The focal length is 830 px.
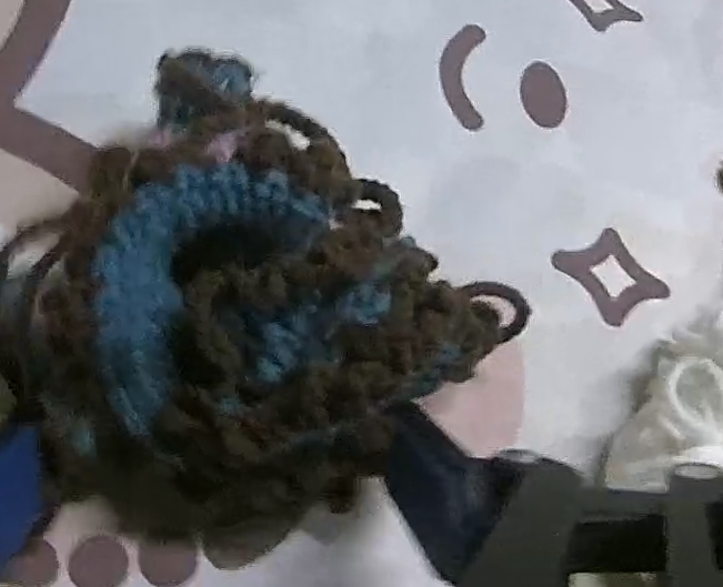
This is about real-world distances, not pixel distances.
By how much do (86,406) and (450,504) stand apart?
2.21 inches

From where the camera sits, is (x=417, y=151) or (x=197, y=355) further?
(x=417, y=151)

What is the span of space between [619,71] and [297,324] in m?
0.168

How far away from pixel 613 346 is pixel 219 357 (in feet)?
0.398

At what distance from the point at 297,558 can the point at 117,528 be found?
0.037 meters

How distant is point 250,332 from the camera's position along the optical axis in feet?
0.406

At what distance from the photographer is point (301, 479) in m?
0.129

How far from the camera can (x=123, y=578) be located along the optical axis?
15.2 cm

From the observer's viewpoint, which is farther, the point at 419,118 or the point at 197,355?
the point at 419,118

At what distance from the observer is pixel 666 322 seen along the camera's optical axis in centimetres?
21.4

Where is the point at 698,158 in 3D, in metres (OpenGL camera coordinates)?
(0.107, 0.040, -0.242)

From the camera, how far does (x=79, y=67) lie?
0.628 ft

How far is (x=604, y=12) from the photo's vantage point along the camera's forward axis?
0.254 m

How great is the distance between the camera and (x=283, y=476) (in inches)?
5.07

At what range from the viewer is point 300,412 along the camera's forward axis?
12.4 centimetres

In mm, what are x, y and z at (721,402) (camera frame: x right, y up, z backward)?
(79, -24, -168)

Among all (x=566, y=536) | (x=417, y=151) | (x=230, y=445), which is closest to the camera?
(x=566, y=536)

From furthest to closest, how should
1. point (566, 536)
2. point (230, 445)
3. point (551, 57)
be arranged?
point (551, 57), point (230, 445), point (566, 536)

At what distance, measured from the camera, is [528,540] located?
0.285ft

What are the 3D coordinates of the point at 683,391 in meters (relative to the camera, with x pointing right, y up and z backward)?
(0.072, -0.022, -0.174)

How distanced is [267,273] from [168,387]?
0.073 ft

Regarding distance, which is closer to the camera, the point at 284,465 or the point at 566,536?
the point at 566,536

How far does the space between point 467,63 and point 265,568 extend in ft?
0.475
